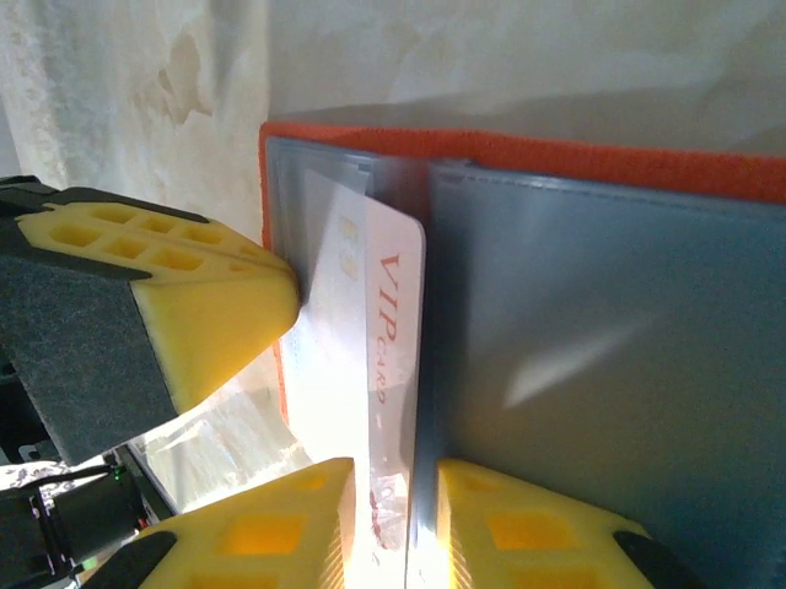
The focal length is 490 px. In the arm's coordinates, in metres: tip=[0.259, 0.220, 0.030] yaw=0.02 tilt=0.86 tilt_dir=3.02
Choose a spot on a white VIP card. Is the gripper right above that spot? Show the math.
White VIP card: at (350, 352)
Going straight down, the gripper lands at: (415, 470)
Offset right in the image ≈ -0.030 m
Offset up in the image ≈ 0.013 m
Image right, in the arm's axes = (cos(yaw), sin(yaw)) = (cos(0.02), sin(0.02)) = (1.000, 0.020)
Image up, in the arm's axes = (-sin(yaw), cos(yaw)) = (-0.020, 1.000)
Move = offset right · image right + offset up · image up = -0.030 · (1.000, 0.020) + 0.013 · (-0.020, 1.000) = (-0.030, 0.012) m
Goal = tip + move = (0.259, 0.220) + (-0.030, 0.012) = (0.229, 0.232) m
Length of the move = √((-0.030)² + 0.012²) = 0.032 m
Lined up (within 0.02 m)? 0.032 ≥ 0.02, so no
